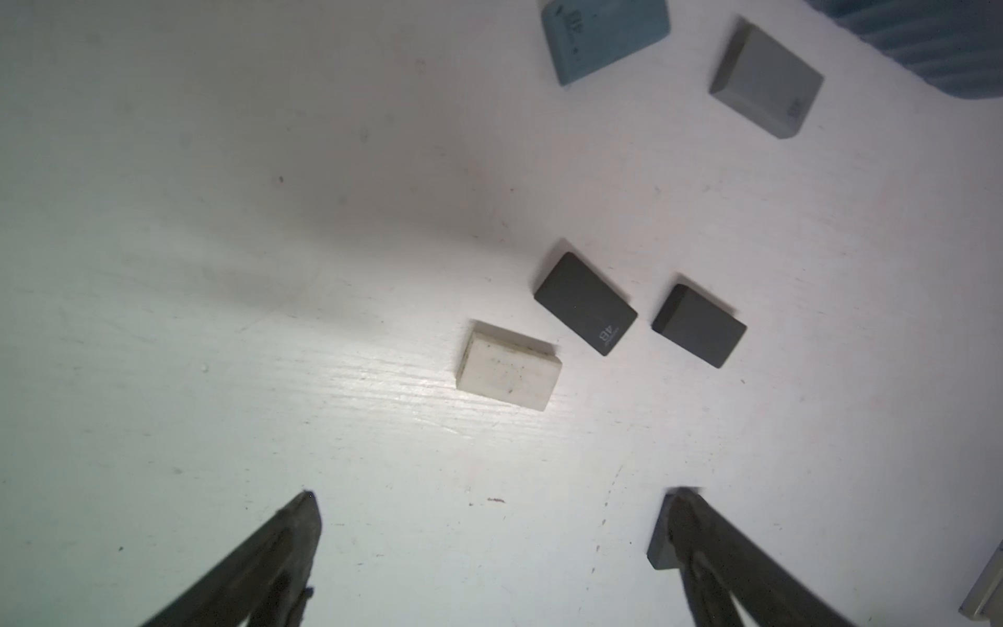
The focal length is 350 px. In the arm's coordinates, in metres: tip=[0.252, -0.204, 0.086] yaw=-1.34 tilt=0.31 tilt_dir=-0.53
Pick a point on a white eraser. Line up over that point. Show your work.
White eraser: pixel (510, 373)
Spot straight below the gripper: (464, 391)
Gap right in the image ≈ 0.020 m
Gap up in the image ≈ 0.008 m
Image right, in the arm's axes = (cos(yaw), sin(yaw)) = (cos(-1.34), sin(-1.34)) = (0.229, -0.973)
Image up, in the arm's axes = (-sin(yaw), cos(yaw)) = (0.973, 0.229)
Move = gap right × image right + gap up × image up = 0.020 × (0.229, -0.973) + 0.008 × (0.973, 0.229) = (0.012, -0.018) m
Goal = tip + move = (0.252, -0.204) + (0.012, -0.018) = (0.264, -0.222) m
Distance to move = √(0.012² + (-0.018)²) = 0.022 m
Lined up before moving (within 0.02 m)? 0.022 ≥ 0.02, so no
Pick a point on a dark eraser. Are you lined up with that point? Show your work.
Dark eraser: pixel (576, 297)
Spot straight below the gripper: (464, 391)
Gap right in the image ≈ 0.050 m
Gap up in the image ≈ 0.039 m
Image right, in the arm's axes = (cos(yaw), sin(yaw)) = (cos(-1.34), sin(-1.34)) = (0.229, -0.973)
Image up, in the arm's axes = (-sin(yaw), cos(yaw)) = (0.973, 0.229)
Move = gap right × image right + gap up × image up = 0.050 × (0.229, -0.973) + 0.039 × (0.973, 0.229) = (0.049, -0.040) m
Goal = tip + move = (0.252, -0.204) + (0.049, -0.040) = (0.301, -0.244) m
Distance to move = √(0.049² + (-0.040)²) = 0.063 m
Lined up (within 0.02 m)? 0.063 ≥ 0.02, so no
